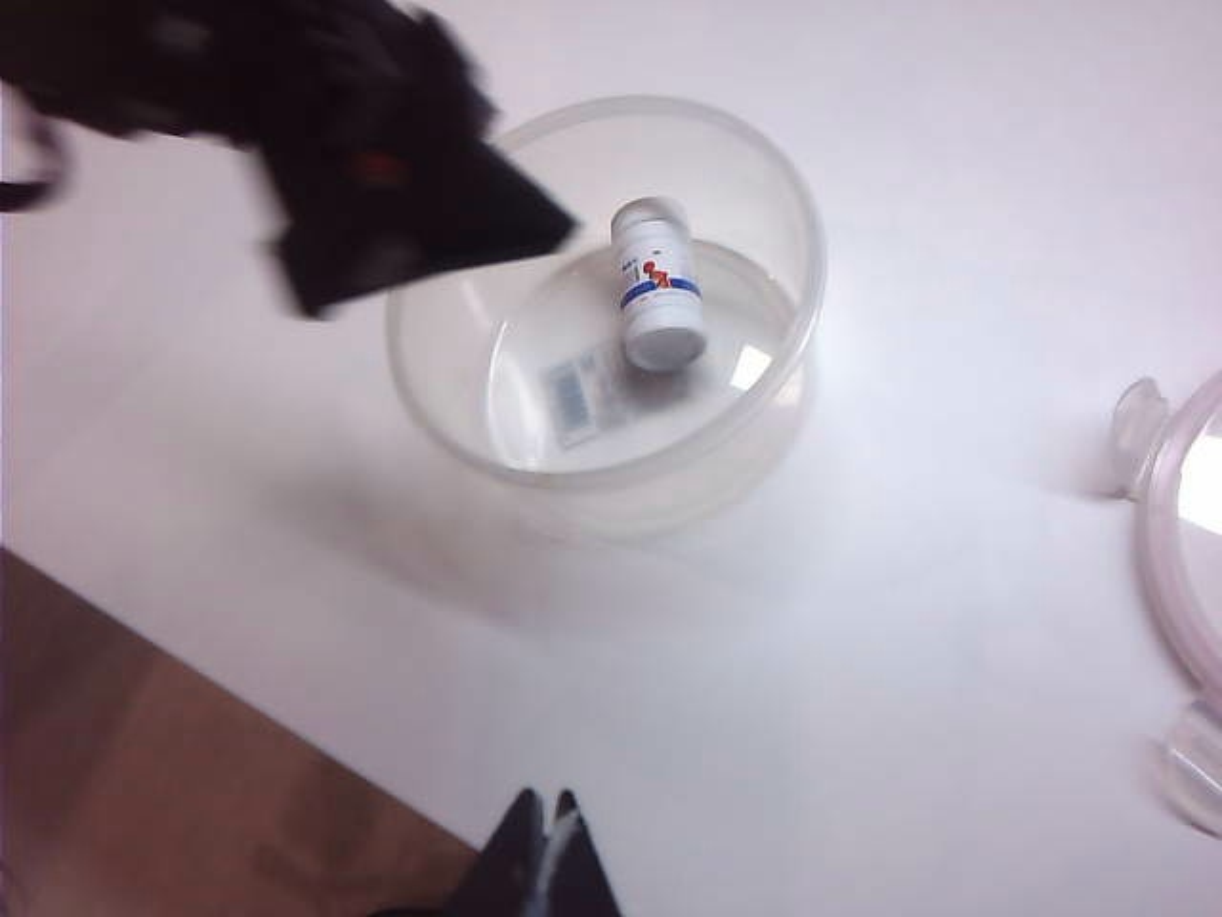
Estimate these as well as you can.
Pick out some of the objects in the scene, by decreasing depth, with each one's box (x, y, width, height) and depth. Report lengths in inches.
- clear plastic bowl: [388, 97, 437, 434], 14.8 in
- white pill bottle: [611, 197, 95, 176], 12.7 in
- clear plastic lid: [1113, 374, 109, 461], 11.3 in

